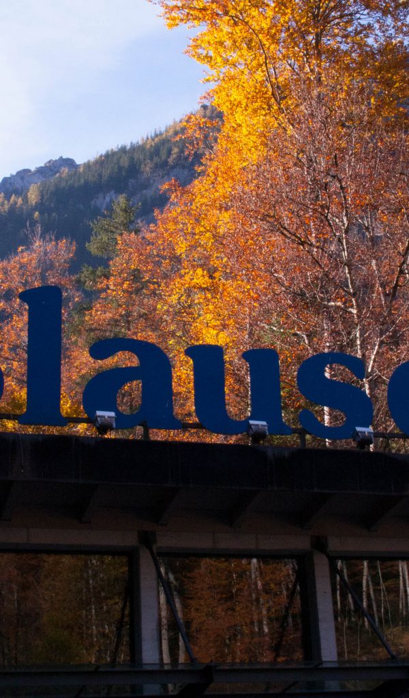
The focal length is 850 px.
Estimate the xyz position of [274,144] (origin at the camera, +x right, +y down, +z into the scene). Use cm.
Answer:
(221, -645, 2698)

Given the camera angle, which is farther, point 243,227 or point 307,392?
point 243,227

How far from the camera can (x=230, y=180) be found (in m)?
35.5

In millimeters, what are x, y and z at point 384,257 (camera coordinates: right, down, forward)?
(5233, -2661, 24797)

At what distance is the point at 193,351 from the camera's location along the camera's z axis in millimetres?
14094

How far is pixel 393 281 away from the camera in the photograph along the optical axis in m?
25.3

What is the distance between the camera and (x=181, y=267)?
42750 mm

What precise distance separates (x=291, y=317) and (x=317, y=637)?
13.7m

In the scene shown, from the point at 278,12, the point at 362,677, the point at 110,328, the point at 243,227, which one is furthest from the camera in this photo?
the point at 110,328

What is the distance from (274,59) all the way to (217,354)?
22.8 m

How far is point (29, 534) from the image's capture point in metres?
12.4

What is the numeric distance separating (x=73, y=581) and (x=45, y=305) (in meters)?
4.31

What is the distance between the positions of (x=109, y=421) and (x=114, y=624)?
2969 mm

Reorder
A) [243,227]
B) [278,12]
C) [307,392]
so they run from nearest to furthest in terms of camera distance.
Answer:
[307,392] < [243,227] < [278,12]

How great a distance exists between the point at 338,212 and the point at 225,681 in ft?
54.4

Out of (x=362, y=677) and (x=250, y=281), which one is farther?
(x=250, y=281)

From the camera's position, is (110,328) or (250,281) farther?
(110,328)

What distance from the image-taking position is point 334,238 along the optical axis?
79.9 feet

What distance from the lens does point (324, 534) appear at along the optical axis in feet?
45.4

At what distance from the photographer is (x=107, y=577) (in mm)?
12766

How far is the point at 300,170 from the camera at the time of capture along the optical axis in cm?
2494

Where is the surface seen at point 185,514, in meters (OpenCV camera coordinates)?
(-0.30, 2.55, 13.15)

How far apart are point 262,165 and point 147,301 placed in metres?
22.3
